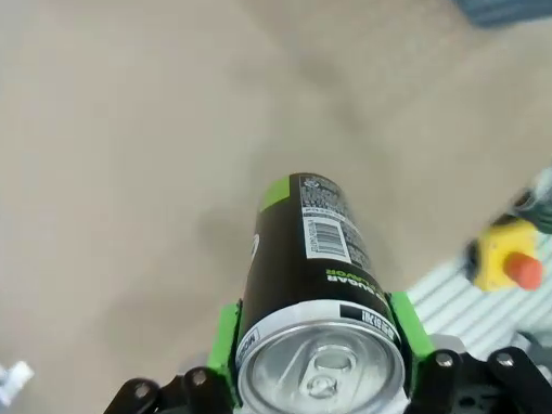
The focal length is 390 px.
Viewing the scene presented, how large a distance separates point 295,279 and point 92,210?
0.23m

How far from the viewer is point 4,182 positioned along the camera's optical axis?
0.28m

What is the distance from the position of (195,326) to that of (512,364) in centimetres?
26.7

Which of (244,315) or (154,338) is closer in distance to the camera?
(244,315)

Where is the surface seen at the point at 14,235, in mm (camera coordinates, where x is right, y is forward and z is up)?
(-229, 291, -25)

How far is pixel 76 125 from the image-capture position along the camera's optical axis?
0.28 m

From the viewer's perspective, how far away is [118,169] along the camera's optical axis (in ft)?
0.94

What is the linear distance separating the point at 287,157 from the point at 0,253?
0.27 meters

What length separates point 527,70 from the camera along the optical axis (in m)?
0.29

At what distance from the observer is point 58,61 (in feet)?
0.87

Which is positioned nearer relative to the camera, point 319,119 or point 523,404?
point 523,404

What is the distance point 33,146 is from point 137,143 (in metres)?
0.09

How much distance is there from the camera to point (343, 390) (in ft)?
0.39

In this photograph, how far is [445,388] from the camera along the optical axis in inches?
3.49

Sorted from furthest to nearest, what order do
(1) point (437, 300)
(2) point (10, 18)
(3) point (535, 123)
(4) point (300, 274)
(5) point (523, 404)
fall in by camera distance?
(1) point (437, 300) → (3) point (535, 123) → (2) point (10, 18) → (4) point (300, 274) → (5) point (523, 404)

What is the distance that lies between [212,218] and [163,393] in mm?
199

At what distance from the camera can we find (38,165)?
0.28 meters

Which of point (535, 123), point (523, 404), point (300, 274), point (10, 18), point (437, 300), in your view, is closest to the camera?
point (523, 404)

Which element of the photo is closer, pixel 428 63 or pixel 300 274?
pixel 300 274

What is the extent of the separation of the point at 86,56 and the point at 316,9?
18.2cm

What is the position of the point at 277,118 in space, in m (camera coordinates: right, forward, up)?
(0.000, 0.287, 0.066)

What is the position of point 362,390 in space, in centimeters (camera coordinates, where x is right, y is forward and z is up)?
(2.8, 11.8, -6.1)

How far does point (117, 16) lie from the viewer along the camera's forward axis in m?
0.26
